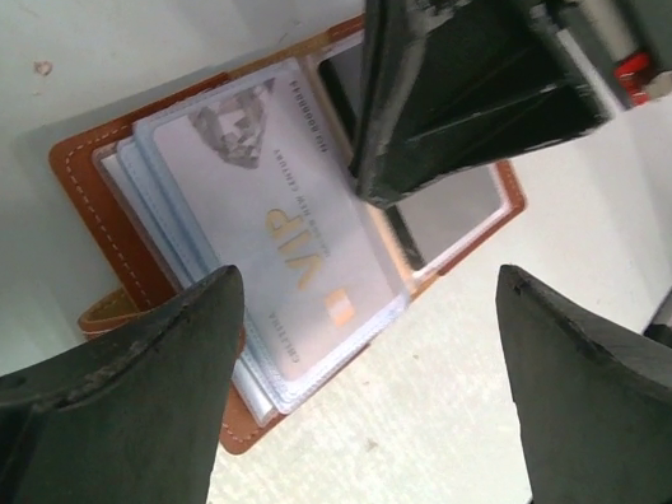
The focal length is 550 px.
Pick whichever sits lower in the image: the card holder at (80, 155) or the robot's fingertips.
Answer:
The robot's fingertips.
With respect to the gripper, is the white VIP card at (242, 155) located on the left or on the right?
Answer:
Left.
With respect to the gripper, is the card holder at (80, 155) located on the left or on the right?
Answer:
Left.
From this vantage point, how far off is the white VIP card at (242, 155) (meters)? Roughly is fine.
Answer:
0.16 metres.
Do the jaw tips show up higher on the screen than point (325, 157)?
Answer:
No.
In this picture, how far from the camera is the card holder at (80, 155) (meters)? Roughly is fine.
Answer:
0.14 metres.
